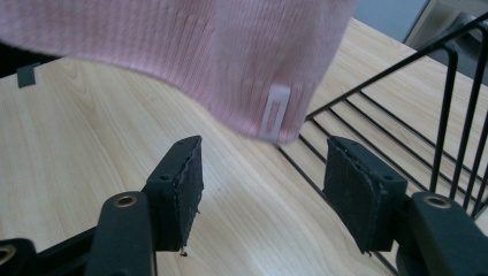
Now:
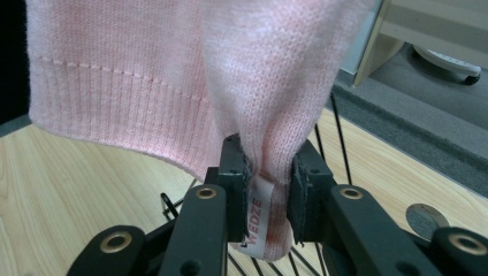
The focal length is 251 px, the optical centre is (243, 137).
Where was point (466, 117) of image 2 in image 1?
out of view
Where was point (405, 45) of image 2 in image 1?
[455, 22]
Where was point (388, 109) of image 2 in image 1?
hidden
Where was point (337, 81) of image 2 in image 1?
hidden
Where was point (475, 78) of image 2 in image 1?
out of view
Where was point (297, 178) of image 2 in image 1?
on the gripper
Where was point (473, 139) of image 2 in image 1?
out of view
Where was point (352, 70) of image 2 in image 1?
hidden
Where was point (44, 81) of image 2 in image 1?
out of view
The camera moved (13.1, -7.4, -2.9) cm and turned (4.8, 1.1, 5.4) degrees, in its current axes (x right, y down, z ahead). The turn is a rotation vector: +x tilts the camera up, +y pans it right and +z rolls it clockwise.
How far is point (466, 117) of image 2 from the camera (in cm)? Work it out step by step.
Match in image 1: out of view, so can't triangulate
Depth ≈ 122.5 cm
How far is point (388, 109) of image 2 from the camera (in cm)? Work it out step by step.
Match in image 1: hidden, so can't triangulate
Depth ≈ 127.9 cm
